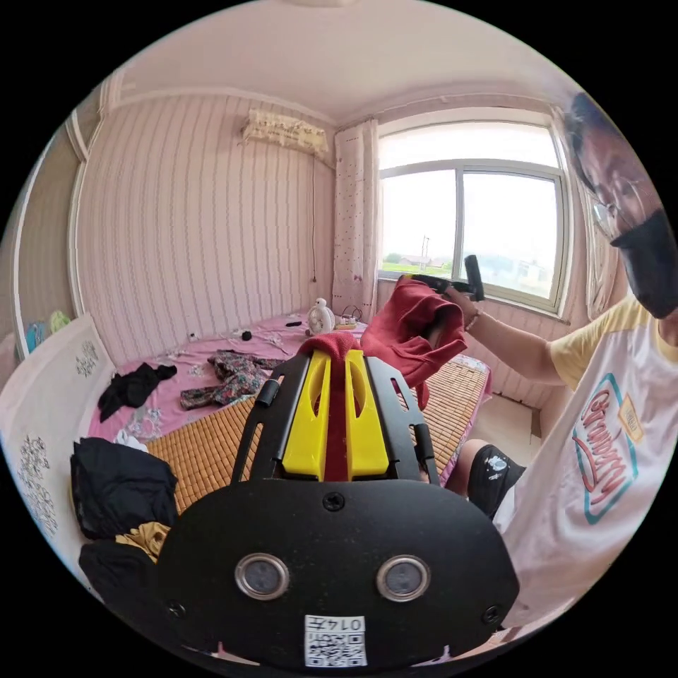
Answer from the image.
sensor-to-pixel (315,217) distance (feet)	7
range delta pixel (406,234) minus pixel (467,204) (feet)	2
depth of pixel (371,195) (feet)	7
